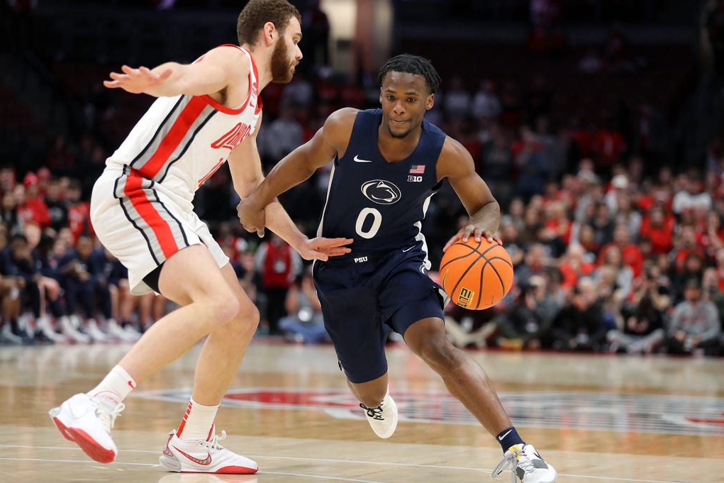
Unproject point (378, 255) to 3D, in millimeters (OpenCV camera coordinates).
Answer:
(80, 70, 5505)

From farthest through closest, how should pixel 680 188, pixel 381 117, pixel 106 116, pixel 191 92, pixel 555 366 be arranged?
pixel 106 116, pixel 680 188, pixel 555 366, pixel 381 117, pixel 191 92

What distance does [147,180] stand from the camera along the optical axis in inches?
189

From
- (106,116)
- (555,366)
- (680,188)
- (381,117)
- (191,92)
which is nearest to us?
(191,92)

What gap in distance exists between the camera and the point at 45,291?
1487 cm

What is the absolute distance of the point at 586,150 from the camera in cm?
2136

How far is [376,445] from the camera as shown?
5.96m

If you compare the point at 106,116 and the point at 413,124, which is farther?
the point at 106,116

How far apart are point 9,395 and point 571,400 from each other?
4.24m

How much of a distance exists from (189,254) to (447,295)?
133cm

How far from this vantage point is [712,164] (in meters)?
20.3

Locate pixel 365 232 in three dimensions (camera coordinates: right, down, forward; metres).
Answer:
(0.02, -0.04, 5.47)

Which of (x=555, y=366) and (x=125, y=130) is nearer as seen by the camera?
(x=555, y=366)

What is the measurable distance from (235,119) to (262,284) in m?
12.6

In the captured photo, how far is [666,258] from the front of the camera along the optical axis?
16.1 metres

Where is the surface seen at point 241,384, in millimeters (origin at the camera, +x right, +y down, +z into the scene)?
(-1028, 1222, 9533)

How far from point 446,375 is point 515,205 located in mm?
12638

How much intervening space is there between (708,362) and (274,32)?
33.9ft

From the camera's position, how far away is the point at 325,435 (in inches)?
249

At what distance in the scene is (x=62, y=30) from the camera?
2330 centimetres

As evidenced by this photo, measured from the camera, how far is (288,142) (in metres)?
20.1

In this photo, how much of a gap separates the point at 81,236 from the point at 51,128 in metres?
6.28

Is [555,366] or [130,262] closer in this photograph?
[130,262]
